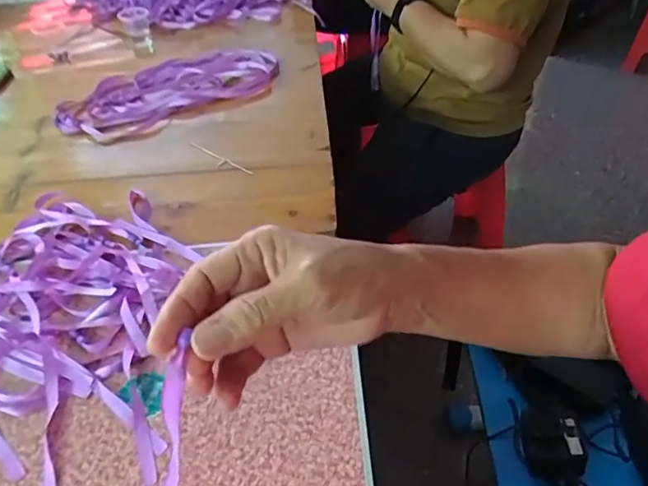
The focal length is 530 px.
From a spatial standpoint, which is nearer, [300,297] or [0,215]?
[300,297]

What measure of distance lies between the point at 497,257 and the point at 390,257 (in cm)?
9.6

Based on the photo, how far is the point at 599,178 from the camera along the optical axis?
63.07 inches

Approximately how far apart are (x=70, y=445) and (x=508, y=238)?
147.0 cm

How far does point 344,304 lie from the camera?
0.279 meters

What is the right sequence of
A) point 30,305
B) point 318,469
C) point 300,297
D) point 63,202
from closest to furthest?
point 300,297 → point 318,469 → point 30,305 → point 63,202

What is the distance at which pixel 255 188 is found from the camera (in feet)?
2.098

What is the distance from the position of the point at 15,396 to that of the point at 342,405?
27.3cm

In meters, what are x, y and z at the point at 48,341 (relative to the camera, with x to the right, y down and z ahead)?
(-0.245, 0.088, 0.481)

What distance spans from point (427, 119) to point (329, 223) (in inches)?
20.82

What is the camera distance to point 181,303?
0.866 feet

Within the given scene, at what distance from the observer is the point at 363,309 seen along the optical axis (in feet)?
0.948

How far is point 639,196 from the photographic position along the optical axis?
5.068 ft

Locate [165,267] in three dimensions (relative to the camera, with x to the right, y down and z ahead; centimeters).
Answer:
(-15.9, 2.5, 53.7)

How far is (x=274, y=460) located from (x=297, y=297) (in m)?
0.189

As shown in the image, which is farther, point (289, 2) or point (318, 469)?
point (289, 2)

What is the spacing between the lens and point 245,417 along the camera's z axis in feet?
1.391

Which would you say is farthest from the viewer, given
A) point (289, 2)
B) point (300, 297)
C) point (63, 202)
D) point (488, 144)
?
point (289, 2)

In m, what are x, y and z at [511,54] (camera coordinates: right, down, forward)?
(0.288, -0.290, 0.797)

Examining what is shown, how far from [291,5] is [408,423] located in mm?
953

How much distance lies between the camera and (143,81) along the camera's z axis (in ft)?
2.786

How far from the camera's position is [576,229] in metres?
1.620
